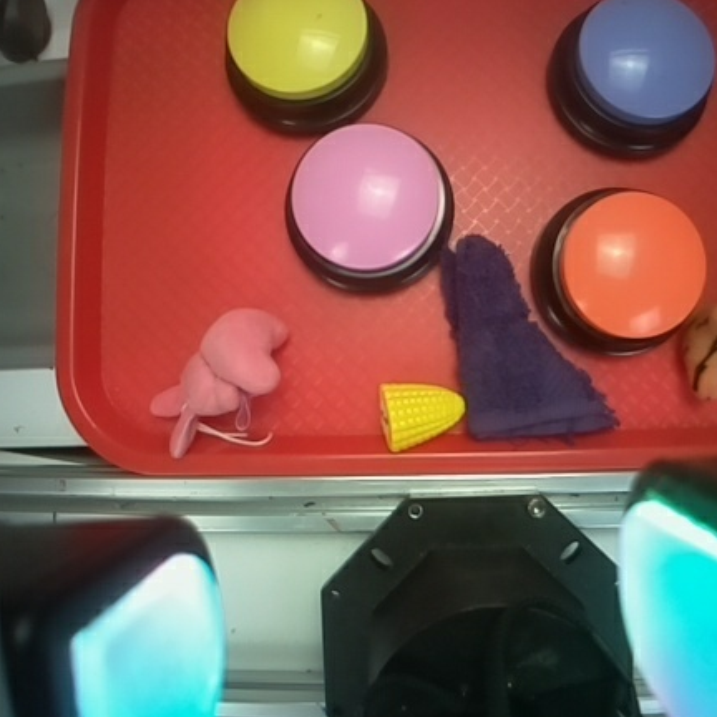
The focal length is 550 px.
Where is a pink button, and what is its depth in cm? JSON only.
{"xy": [367, 199], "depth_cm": 26.5}
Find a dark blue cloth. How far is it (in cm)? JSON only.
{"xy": [508, 354], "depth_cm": 28.4}
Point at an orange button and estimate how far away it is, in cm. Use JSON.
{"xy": [628, 266], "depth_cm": 25.9}
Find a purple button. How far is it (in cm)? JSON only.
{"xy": [643, 58], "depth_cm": 26.3}
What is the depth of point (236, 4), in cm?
27.2
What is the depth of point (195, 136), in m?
0.294
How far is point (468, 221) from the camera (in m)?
0.294
